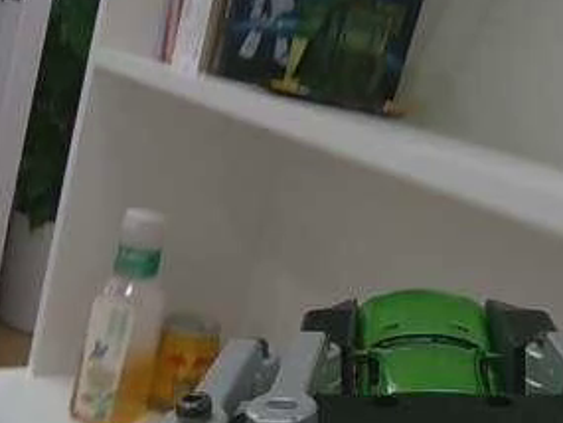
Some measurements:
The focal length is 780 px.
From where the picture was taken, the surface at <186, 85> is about 24.4 inches away.
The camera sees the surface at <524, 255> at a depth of 24.5 inches.
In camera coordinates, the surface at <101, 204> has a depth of 33.0 inches.
